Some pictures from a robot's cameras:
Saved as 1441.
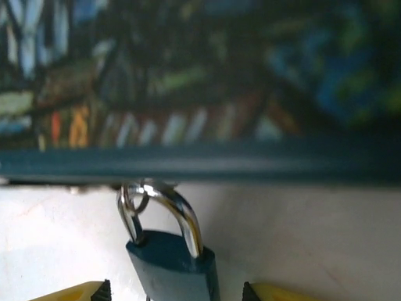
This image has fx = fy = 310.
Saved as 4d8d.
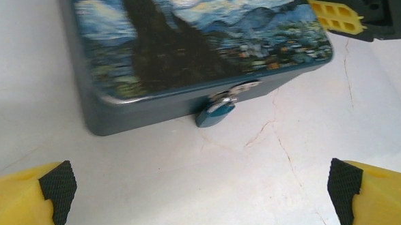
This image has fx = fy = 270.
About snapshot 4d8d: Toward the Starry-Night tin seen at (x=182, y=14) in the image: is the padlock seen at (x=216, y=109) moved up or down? up
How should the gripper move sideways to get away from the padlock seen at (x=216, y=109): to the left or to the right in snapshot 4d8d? left
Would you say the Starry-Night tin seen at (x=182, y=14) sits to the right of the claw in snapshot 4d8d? No.
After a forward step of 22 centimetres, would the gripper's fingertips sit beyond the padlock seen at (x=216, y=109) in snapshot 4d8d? Yes.
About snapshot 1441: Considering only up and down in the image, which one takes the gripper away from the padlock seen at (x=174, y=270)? down
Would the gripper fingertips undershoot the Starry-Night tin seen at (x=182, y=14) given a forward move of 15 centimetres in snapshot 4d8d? No.
